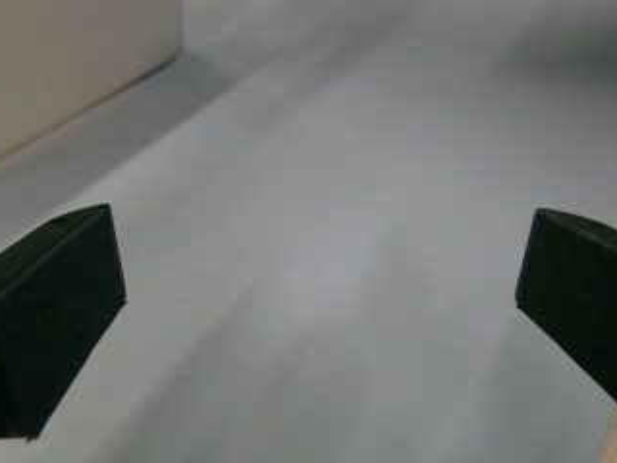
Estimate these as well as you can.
Query: Guess how far point <569, 95> is from the lens.
Result: 219mm
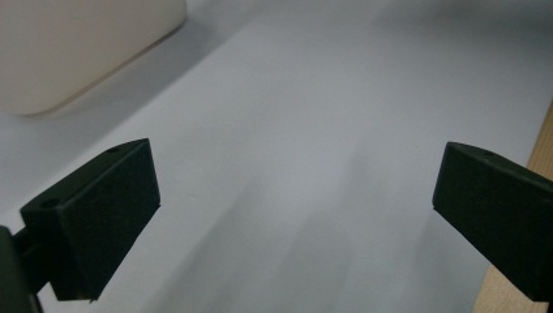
Query: Guess how far point <129, 286> is from the lens.
Result: 116mm
